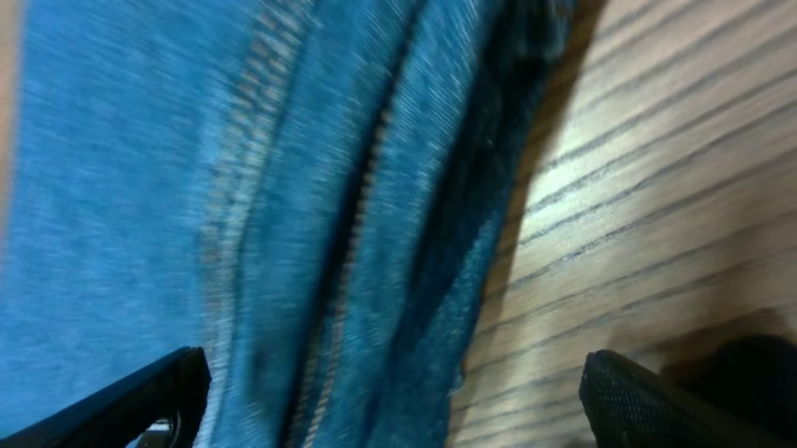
Prompt: how much do we shift the wrist sideways to center the fingers on the jeans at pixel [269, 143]
(A) right 29 mm
(B) left 29 mm
Response: B

Prompt: From the tips of the fingers, how far forward along the approach axis is the jeans?
(A) 43 mm
(B) 20 mm
Response: B

Prompt: What's the image-vertical offset of the jeans from the gripper's line in the wrist camera?
(A) down 49 mm
(B) up 49 mm
Response: B

